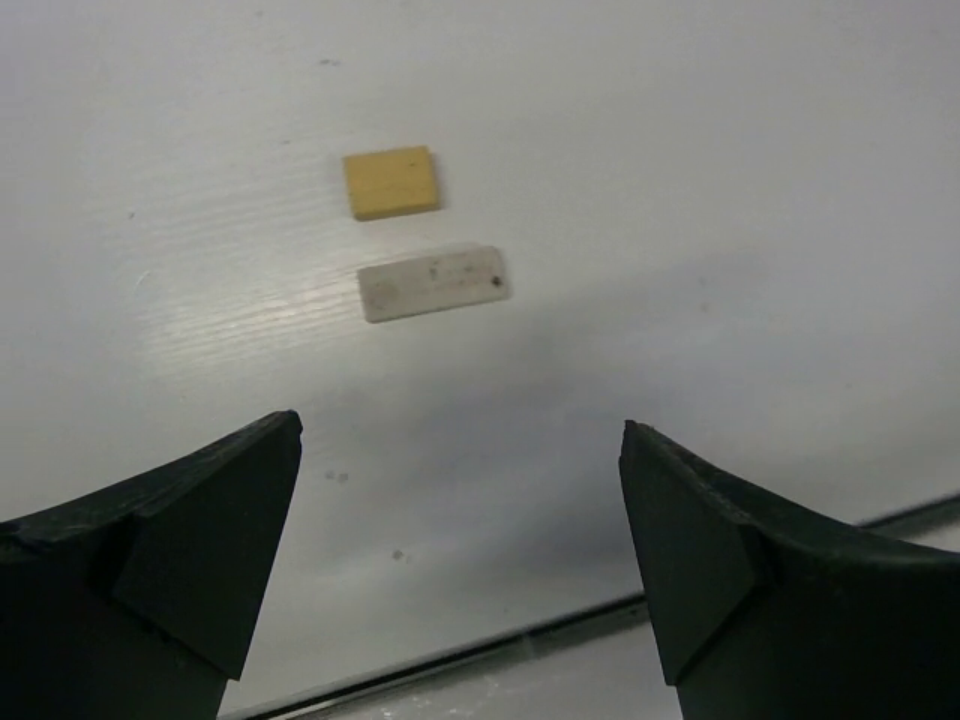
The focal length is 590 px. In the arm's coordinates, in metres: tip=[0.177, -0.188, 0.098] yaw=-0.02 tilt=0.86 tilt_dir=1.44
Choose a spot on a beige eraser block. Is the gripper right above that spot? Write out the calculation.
Beige eraser block: pixel (392, 183)
Where the gripper would land: (439, 401)
Gap right in the picture ≈ -0.019 m
Gap up in the picture ≈ 0.082 m
Picture right, in the arm's axes = (cos(yaw), sin(yaw)) = (cos(-0.02), sin(-0.02)) = (1.000, -0.020)
Picture up, in the arm's axes = (-sin(yaw), cos(yaw)) = (0.020, 1.000)
Move = gap right × picture right + gap up × picture up = -0.019 × (1.000, -0.020) + 0.082 × (0.020, 1.000) = (-0.017, 0.082) m
Target = tip + move = (0.177, -0.188) + (-0.017, 0.082) = (0.160, -0.106) m
Length of the move = √((-0.017)² + 0.082²) = 0.084 m
Lined up (within 0.02 m)? 0.084 ≥ 0.02, so no
